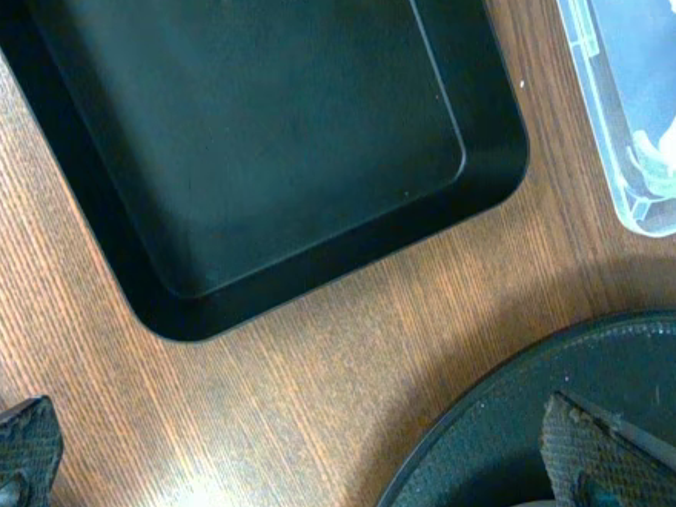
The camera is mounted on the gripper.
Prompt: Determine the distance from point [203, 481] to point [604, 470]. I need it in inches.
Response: About 8.9in apart.

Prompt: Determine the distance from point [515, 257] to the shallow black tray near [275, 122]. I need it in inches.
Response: About 6.0in apart.

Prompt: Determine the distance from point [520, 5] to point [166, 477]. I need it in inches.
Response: About 12.0in apart.

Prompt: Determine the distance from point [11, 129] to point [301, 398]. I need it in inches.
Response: About 7.5in apart.

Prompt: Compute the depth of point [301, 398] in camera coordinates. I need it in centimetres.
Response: I'd estimate 26.5cm.

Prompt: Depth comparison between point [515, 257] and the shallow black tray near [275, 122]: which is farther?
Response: Point [515, 257], it's more distant.

